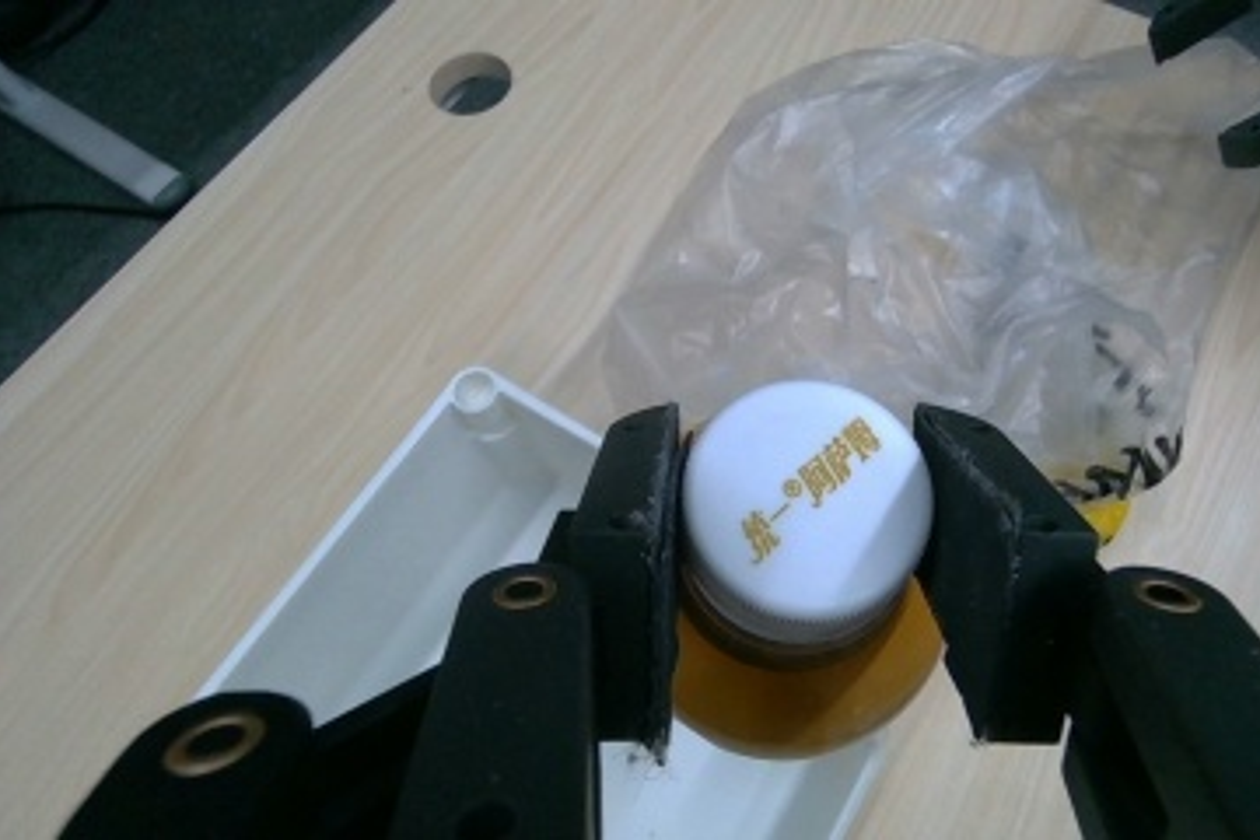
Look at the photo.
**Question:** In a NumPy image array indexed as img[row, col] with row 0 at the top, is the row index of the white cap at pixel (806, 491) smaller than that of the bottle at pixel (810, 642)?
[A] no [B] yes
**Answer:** [B] yes

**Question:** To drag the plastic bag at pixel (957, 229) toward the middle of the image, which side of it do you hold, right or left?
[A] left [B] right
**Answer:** [A] left

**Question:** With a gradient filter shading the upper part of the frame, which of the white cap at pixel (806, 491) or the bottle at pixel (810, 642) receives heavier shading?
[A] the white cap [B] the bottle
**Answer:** [A] the white cap

